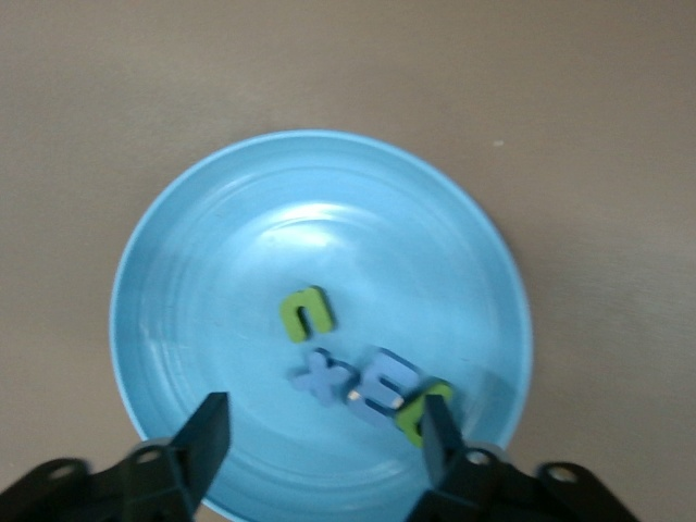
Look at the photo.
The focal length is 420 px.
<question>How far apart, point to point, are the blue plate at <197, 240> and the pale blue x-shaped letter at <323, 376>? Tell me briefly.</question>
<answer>Somewhere around 9.3 centimetres.</answer>
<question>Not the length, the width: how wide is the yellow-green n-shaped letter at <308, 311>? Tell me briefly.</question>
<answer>2.5 centimetres wide.</answer>
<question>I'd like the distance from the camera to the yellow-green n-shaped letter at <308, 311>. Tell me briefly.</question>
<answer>I'd say 21.4 centimetres.</answer>
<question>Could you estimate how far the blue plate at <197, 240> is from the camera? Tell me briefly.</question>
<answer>The camera is 20.8 centimetres from the blue plate at <197, 240>.</answer>
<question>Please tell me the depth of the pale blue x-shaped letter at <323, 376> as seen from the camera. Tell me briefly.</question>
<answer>About 21.3 centimetres.</answer>
